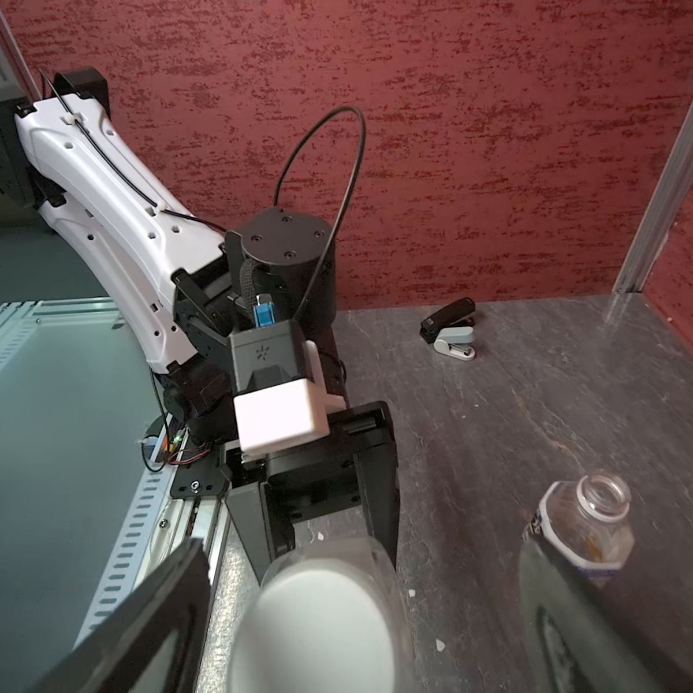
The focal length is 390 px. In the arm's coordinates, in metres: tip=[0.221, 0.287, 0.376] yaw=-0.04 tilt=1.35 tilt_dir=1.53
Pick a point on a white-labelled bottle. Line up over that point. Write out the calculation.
White-labelled bottle: at (585, 527)
Where the gripper would land: (361, 563)
Gap right in the image ~ 0.152 m
Gap up in the image ~ 0.091 m
Image right, in the arm's axes = (cos(yaw), sin(yaw)) = (cos(-0.04), sin(-0.04)) = (0.999, -0.040)
Image up, in the arm's axes = (-sin(yaw), cos(yaw)) = (0.040, 0.999)
Move = gap right * image right + gap up * image up = 0.152 * (0.999, -0.040) + 0.091 * (0.040, 0.999) = (0.155, 0.085) m
New position = tip + move = (0.221, 0.287) + (0.155, 0.085) = (0.376, 0.372) m
Distance to move = sqrt(0.155**2 + 0.085**2) = 0.177 m
Lined up before moving (within 0.02 m)? 0.177 >= 0.02, so no
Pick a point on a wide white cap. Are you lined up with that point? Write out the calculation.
Wide white cap: at (315, 624)
Where the gripper would land: (361, 563)
Gap right in the image ~ -0.011 m
Gap up in the image ~ -0.011 m
Image right, in the arm's axes = (cos(yaw), sin(yaw)) = (cos(-0.04), sin(-0.04)) = (0.999, -0.040)
Image up, in the arm's axes = (-sin(yaw), cos(yaw)) = (0.040, 0.999)
Move = gap right * image right + gap up * image up = -0.011 * (0.999, -0.040) + (-0.011) * (0.040, 0.999) = (-0.011, -0.011) m
New position = tip + move = (0.221, 0.287) + (-0.011, -0.011) = (0.210, 0.276) m
Distance to move = sqrt((-0.011)**2 + (-0.011)**2) = 0.016 m
Lined up (within 0.02 m)? 0.016 < 0.02, so yes
